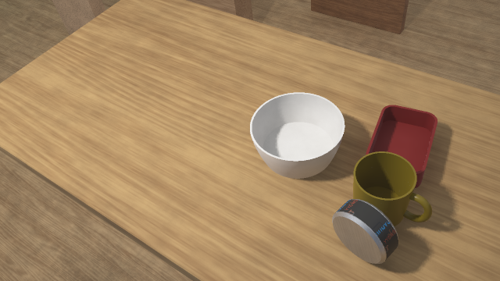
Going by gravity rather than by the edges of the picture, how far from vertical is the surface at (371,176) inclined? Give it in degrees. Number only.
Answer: 3
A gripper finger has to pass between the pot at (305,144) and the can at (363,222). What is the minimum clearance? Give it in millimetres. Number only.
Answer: 80
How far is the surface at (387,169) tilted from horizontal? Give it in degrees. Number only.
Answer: 87
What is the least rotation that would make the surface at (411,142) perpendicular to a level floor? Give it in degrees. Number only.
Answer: 90
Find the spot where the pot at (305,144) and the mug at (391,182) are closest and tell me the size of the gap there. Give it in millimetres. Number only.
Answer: 49
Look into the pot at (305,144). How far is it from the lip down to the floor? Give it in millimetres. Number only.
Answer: 55
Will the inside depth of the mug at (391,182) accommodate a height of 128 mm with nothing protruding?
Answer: no
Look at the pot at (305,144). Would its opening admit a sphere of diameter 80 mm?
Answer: yes
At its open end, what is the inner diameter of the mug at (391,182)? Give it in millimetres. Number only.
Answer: 76
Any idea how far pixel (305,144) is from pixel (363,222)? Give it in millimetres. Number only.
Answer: 221
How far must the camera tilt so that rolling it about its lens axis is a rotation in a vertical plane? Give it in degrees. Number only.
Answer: 48
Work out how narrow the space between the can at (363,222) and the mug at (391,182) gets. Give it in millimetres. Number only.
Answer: 10
